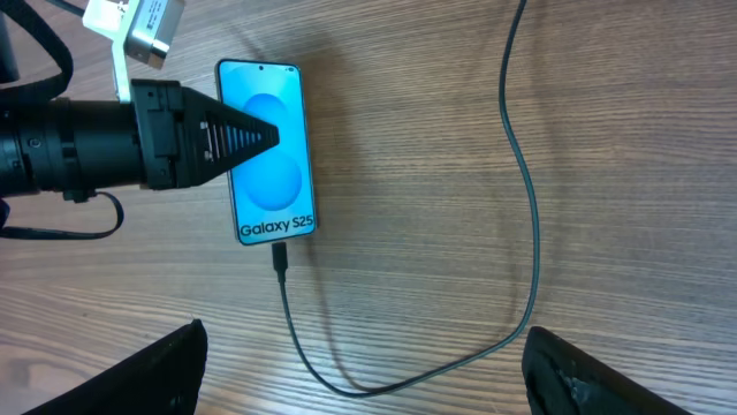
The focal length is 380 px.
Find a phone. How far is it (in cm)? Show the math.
Location: (259, 85)
Edges: (257, 63), (278, 239)
Span in the image = sqrt((278 - 257)^2 + (239 - 63)^2) = 177 px
True span: about 14.1 cm
Distance from the camera = focal length * true span / span in the image = 380 * 14.1 / 177 = 30.3 cm
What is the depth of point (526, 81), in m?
0.27
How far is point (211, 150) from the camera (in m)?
0.26
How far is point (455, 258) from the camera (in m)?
0.30
